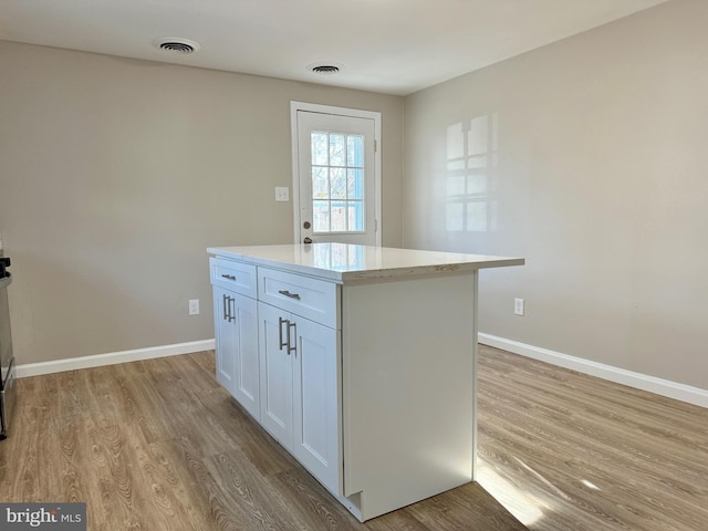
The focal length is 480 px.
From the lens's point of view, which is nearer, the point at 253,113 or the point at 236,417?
the point at 236,417

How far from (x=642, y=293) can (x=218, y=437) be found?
2.44m

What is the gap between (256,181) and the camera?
12.7 feet

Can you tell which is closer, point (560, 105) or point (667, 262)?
point (667, 262)

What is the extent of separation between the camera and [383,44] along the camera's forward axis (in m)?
3.15

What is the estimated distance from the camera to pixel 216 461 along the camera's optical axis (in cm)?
202

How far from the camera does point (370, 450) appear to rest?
5.29ft

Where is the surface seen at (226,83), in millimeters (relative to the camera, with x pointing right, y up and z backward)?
(-978, 1393, -3693)

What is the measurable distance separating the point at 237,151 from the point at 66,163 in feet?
3.82

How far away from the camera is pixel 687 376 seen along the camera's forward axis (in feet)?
8.57

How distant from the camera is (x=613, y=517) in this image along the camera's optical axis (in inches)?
63.7

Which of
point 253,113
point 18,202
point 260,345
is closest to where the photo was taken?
point 260,345

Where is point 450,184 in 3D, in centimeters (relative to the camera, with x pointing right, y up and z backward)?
(81, 68, -405)

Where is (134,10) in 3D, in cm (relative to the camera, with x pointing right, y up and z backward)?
(-117, 136, -257)

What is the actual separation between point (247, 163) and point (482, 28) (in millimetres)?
1960

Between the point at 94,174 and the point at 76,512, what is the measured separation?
2330 millimetres

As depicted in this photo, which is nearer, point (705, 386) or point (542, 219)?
point (705, 386)

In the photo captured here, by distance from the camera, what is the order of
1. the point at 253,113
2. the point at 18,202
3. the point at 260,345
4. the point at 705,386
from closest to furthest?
1. the point at 260,345
2. the point at 705,386
3. the point at 18,202
4. the point at 253,113

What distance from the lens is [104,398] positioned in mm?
2750

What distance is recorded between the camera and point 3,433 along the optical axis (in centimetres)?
221

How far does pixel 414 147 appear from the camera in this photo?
14.6 ft

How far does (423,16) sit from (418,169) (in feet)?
5.88

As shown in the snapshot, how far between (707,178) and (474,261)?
5.45 feet
